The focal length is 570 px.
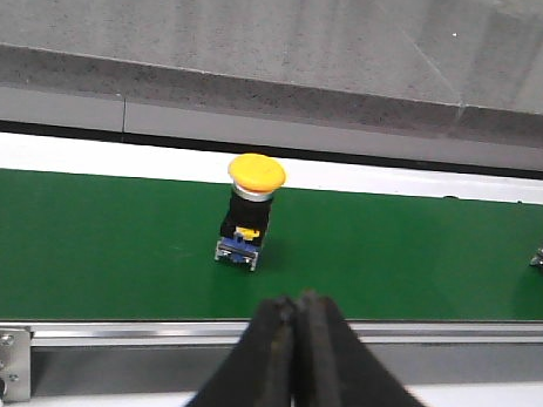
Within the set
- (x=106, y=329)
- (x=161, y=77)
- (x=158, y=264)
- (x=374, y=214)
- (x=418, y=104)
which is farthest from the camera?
(x=418, y=104)

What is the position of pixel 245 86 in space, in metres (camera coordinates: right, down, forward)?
(-0.027, -0.122, 0.601)

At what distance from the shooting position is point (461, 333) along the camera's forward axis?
1.335 feet

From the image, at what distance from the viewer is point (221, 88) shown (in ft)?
1.968

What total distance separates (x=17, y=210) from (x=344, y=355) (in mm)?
370

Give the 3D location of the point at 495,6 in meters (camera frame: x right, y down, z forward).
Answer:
(0.430, -0.378, 1.098)

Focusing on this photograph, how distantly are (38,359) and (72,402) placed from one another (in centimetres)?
4.1

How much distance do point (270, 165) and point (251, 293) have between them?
0.087 m

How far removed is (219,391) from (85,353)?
0.357 metres

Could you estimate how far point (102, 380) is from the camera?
1.288 feet

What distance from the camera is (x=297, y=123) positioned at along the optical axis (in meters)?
0.646

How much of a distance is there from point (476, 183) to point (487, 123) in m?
0.075

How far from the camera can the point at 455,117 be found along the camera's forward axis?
2.165ft

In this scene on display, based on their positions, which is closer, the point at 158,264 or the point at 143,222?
the point at 158,264

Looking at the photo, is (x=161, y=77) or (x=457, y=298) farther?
(x=161, y=77)

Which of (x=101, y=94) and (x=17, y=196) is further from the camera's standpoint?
(x=101, y=94)

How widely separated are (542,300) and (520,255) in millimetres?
52

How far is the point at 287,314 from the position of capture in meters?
0.109

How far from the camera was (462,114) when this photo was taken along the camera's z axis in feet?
2.156

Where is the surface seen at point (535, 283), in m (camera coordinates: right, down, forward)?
(0.206, 0.062, 0.446)

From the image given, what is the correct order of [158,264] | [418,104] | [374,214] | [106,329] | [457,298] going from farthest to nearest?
[418,104], [374,214], [457,298], [158,264], [106,329]

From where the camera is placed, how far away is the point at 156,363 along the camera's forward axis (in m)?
0.411

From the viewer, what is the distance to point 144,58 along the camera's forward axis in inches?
22.95
